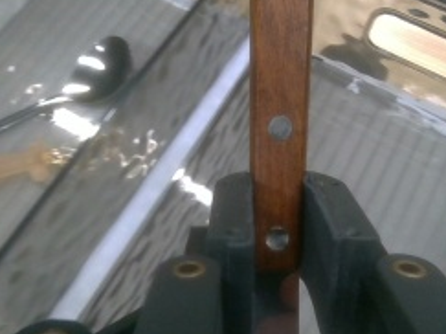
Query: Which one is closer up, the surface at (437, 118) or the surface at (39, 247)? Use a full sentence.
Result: Of the surface at (437, 118) and the surface at (39, 247), the shallower in depth is the surface at (39, 247).
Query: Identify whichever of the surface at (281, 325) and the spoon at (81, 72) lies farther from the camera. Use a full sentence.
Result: Between the surface at (281, 325) and the spoon at (81, 72), the more distant from the lens is the spoon at (81, 72).
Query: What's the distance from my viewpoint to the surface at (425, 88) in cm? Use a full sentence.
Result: The camera's distance to the surface at (425, 88) comes out to 23.4cm.
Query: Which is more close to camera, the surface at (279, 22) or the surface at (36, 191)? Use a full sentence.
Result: The nearer to the camera, of the surface at (279, 22) and the surface at (36, 191), is the surface at (279, 22).
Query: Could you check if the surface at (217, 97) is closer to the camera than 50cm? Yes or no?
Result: Yes.
